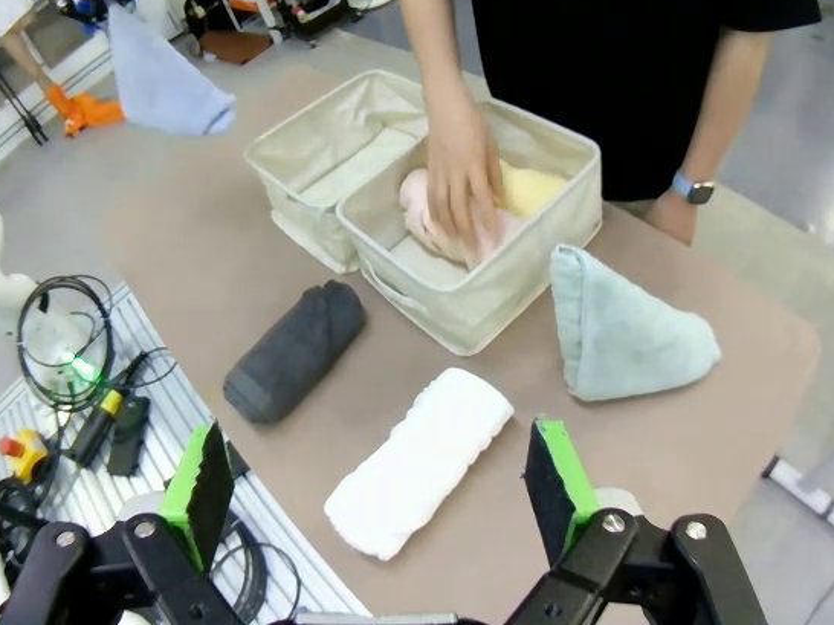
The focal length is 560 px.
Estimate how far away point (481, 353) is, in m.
0.661
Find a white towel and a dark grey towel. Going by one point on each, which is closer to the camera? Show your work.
White towel: pixel (394, 491), depth ≈ 51.5 cm
Dark grey towel: pixel (307, 341), depth ≈ 66.0 cm
Compare the depths: 51.5 < 66.0
Closer to the camera: white towel
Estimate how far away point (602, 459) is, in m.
0.544
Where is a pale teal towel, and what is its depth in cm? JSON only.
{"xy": [630, 343], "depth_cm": 51.3}
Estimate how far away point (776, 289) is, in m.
1.478
